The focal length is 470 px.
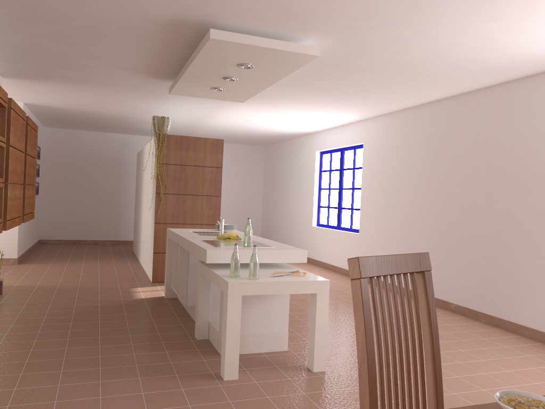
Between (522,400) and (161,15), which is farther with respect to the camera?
(161,15)

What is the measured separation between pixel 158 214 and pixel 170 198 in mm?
259

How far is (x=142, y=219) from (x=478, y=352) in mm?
5761

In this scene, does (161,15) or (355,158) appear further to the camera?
(355,158)

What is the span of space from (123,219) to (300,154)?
4301mm

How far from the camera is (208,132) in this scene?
9.75 meters

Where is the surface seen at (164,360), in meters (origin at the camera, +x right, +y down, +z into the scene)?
(-0.78, 1.12, 3.41)

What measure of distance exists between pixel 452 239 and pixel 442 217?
32cm

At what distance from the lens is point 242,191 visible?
11.6 metres

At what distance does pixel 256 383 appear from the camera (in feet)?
10.0

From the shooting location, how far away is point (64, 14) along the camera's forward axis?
350 cm

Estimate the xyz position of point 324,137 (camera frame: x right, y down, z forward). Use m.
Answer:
(0.96, -1.24, 8.68)

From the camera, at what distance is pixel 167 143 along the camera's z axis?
20.8 feet

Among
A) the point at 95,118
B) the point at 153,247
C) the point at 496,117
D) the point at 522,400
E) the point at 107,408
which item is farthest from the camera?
the point at 95,118

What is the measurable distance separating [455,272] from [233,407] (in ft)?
11.7

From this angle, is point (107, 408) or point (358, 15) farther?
point (358, 15)

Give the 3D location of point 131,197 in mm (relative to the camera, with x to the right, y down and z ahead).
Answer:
(-3213, -151, 10731)

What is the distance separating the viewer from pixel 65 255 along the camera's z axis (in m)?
8.50

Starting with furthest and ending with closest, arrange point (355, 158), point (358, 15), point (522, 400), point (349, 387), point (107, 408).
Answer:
point (355, 158), point (358, 15), point (349, 387), point (107, 408), point (522, 400)

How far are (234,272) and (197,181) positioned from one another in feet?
11.2

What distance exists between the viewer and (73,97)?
664cm

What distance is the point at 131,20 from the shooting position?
11.7ft

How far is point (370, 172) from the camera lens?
23.5ft
